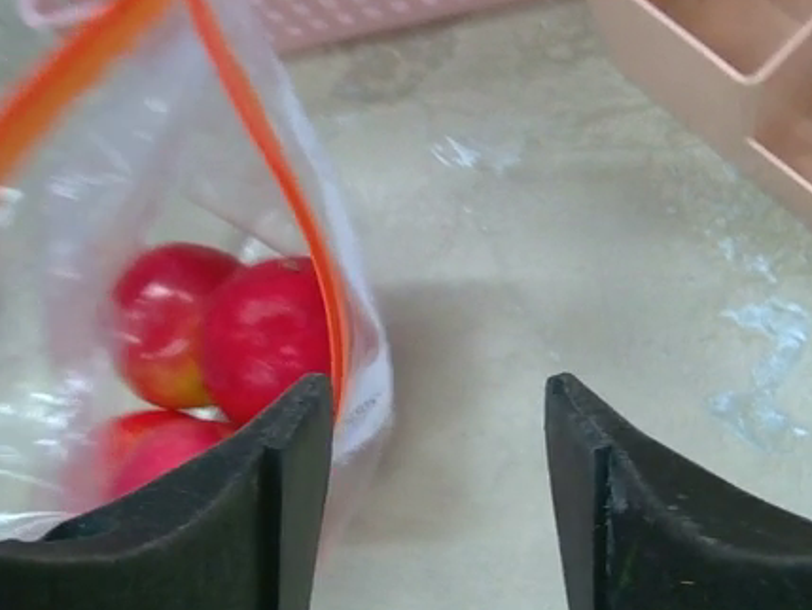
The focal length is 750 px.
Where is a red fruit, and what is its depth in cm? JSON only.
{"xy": [159, 296], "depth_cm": 29.6}
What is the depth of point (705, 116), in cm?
28.2
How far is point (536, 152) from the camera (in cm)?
33.9
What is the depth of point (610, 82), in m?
0.332
